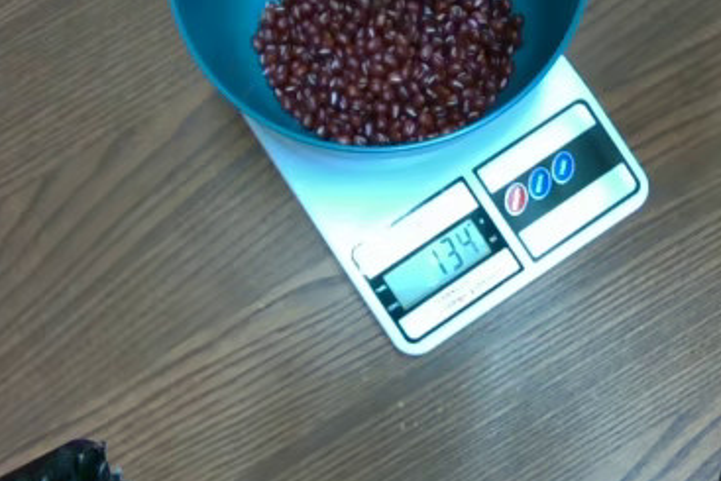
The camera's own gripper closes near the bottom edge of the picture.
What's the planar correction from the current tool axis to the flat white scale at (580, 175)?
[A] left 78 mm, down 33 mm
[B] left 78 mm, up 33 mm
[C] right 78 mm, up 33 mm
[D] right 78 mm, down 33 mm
D
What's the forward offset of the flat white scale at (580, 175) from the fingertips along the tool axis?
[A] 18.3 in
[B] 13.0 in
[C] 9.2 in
C
